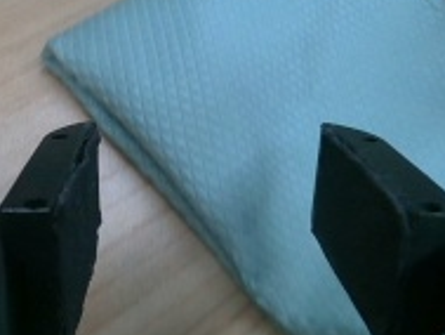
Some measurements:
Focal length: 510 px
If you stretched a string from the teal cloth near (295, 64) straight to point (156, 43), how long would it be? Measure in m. Around 0.04 m.
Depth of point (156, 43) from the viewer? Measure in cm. Around 14 cm.
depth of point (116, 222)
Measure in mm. Around 125 mm.
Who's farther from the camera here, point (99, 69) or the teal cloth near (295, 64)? The teal cloth near (295, 64).
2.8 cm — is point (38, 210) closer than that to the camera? No.
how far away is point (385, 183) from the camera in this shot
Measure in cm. Around 8 cm.
